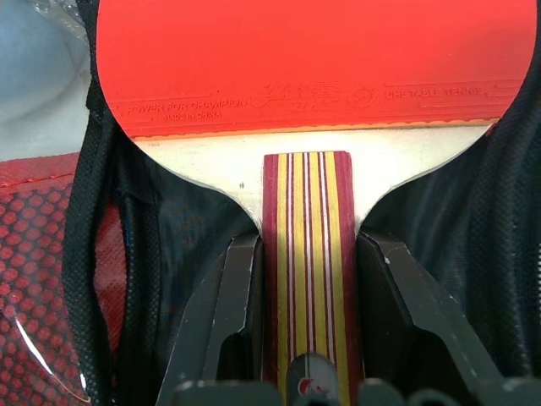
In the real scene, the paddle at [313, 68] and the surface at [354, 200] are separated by 42 millimeters, point to point.
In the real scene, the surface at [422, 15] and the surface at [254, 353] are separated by 101 millimeters, point to point.
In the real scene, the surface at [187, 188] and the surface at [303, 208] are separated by 48 millimeters, point to point.
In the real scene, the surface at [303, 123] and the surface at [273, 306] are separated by 53 millimeters, point to point.
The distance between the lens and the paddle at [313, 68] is 99 millimeters.
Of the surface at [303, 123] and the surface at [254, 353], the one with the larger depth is the surface at [303, 123].
